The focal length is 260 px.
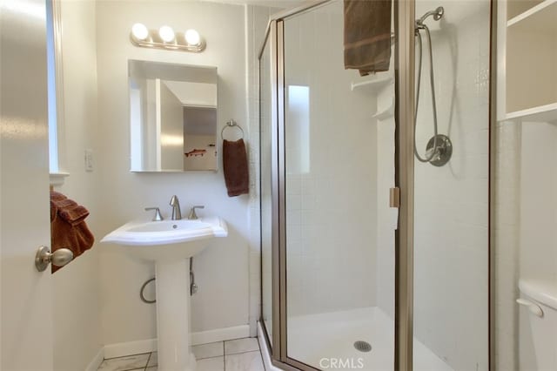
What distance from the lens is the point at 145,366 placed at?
1.55 metres

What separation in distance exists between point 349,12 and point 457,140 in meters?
0.79

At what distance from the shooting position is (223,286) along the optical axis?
5.82 ft

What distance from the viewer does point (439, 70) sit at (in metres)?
1.34

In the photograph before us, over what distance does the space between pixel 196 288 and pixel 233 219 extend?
50cm

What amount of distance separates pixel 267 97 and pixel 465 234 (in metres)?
1.29

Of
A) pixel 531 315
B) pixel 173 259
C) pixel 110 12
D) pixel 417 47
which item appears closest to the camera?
pixel 531 315

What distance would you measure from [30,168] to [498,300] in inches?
66.1

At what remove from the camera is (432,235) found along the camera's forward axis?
142cm

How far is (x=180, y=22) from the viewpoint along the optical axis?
65.3 inches

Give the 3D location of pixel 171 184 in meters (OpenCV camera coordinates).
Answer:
(-0.68, -0.01, 1.67)

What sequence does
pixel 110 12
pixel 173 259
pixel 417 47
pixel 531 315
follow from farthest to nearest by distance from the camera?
pixel 110 12
pixel 173 259
pixel 417 47
pixel 531 315

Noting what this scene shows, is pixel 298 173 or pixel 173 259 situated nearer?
pixel 173 259

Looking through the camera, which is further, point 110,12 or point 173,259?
point 110,12

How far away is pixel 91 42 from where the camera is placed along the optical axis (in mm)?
1505

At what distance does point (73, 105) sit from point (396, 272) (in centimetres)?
169

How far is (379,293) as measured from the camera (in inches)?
70.3

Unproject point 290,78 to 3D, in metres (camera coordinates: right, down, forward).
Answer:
(0.07, -0.63, 1.54)

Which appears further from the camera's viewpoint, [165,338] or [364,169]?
[364,169]

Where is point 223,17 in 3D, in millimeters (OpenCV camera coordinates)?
(-365, -1107, 1718)

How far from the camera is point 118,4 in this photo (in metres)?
1.58

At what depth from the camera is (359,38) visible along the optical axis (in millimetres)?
1065

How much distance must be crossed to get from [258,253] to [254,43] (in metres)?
1.43
